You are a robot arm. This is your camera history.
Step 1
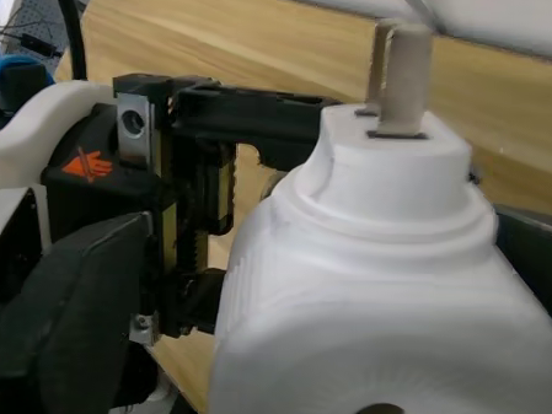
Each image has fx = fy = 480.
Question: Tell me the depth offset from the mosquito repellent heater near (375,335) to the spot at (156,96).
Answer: 57 mm

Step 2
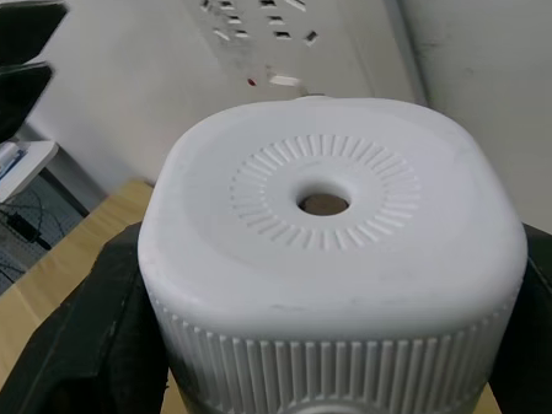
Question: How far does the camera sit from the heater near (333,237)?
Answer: 68 mm

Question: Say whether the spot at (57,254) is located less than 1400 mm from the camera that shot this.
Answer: yes

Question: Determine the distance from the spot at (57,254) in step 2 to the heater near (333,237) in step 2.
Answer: 664 mm

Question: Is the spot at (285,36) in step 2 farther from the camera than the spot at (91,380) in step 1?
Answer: yes

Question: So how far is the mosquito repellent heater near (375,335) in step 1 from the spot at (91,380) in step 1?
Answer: 41 mm

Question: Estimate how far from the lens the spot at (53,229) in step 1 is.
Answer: 135 mm

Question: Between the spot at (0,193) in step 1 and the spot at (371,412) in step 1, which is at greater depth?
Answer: the spot at (0,193) in step 1

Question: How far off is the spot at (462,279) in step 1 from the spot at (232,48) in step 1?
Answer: 401 mm

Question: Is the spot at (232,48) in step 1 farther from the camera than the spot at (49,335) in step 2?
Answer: yes

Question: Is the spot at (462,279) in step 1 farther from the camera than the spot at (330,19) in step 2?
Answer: no

